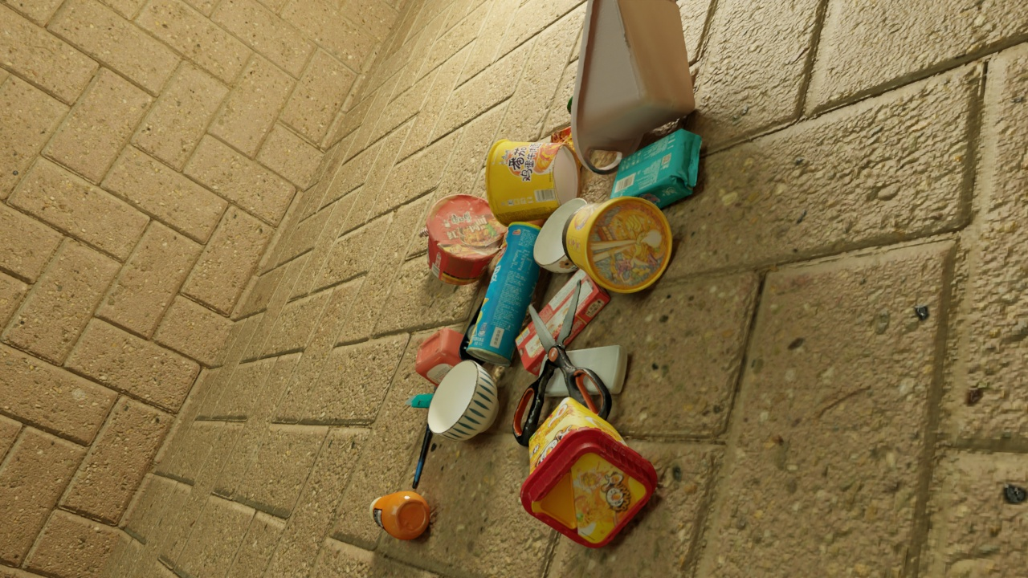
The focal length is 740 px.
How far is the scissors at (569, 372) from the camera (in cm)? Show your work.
Edge pixels: (580, 283), (522, 445)
Actual size parallel to the image plane ≈ 21.7 cm
Size in the image = √((580 - 522)² + (445 - 283)²) = 172 px
Depth = focal length × actual size / size in the image = 740 × 21.7 / 172 = 93.4 cm
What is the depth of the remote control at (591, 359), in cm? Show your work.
Edge pixels: (549, 380), (625, 376)
Actual size parallel to the image plane ≈ 9.6 cm
Size in the image = √((625 - 549)² + (380 - 376)²) = 76 px
Depth = focal length × actual size / size in the image = 740 × 9.6 / 76 = 93.5 cm
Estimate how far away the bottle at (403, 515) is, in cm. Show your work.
Edge pixels: (370, 509), (430, 509)
Actual size parallel to the image plane ≈ 8.9 cm
Size in the image = 430 - 370 = 60 px
Depth = focal length × actual size / size in the image = 740 × 8.9 / 60 = 109.8 cm
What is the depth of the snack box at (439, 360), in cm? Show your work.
Edge pixels: (459, 332), (419, 374)
Actual size parallel to the image plane ≈ 9.2 cm
Size in the image = √((459 - 419)² + (374 - 332)²) = 58 px
Depth = focal length × actual size / size in the image = 740 × 9.2 / 58 = 117.4 cm
